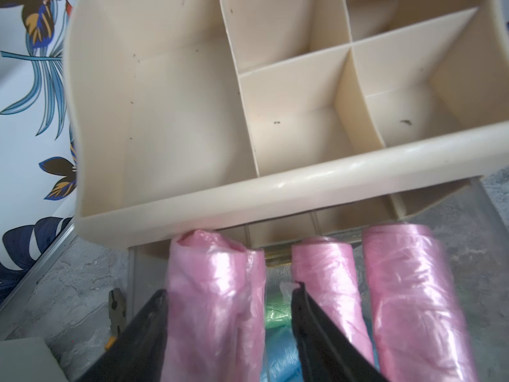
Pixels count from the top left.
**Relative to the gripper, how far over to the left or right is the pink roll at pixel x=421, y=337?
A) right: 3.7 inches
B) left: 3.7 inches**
A) right: 3.7 inches

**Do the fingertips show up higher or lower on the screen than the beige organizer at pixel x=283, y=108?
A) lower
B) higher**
A) lower

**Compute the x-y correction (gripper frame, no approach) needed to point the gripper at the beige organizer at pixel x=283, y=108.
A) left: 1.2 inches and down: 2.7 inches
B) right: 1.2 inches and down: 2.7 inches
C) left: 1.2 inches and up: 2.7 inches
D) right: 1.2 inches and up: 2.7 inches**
D) right: 1.2 inches and up: 2.7 inches

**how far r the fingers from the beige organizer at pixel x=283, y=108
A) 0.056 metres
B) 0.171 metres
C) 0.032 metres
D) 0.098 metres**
D) 0.098 metres

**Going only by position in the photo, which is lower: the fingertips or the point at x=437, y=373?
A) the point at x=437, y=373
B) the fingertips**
A) the point at x=437, y=373

